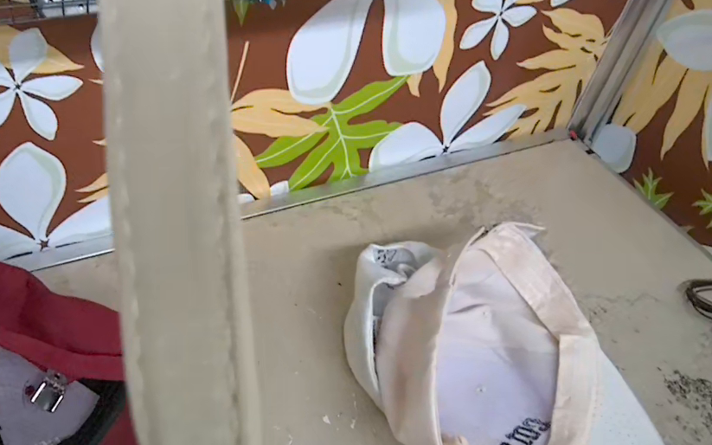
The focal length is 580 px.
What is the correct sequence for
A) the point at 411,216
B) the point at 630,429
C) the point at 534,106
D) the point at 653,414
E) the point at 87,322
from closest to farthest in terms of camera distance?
the point at 87,322 < the point at 630,429 < the point at 653,414 < the point at 411,216 < the point at 534,106

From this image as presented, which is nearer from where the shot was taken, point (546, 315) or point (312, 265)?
point (546, 315)

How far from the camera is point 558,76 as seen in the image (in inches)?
32.08

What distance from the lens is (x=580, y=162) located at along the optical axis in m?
0.80

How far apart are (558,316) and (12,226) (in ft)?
1.65

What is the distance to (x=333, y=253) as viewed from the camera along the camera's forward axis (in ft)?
1.98

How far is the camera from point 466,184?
727mm

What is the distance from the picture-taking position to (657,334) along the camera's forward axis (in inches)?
24.08

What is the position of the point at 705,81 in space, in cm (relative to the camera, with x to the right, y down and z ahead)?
(39.5, -14.8, 76.2)

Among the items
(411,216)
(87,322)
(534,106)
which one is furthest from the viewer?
(534,106)

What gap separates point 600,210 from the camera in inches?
28.93

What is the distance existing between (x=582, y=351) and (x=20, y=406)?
1.456 feet

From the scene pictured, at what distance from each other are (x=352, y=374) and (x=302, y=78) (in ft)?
0.93

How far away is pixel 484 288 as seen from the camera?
53.6cm

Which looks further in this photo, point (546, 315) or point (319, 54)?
point (319, 54)

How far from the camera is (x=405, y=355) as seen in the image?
439 mm

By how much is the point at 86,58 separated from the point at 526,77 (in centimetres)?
53.4

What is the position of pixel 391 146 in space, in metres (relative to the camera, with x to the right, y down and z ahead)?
(0.037, -0.084, 0.734)

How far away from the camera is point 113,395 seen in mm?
410

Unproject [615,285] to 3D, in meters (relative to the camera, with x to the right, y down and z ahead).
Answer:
(0.261, 0.064, 0.649)

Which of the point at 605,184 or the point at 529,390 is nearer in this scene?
the point at 529,390

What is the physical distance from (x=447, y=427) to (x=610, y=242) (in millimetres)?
327

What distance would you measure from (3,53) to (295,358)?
1.096 feet
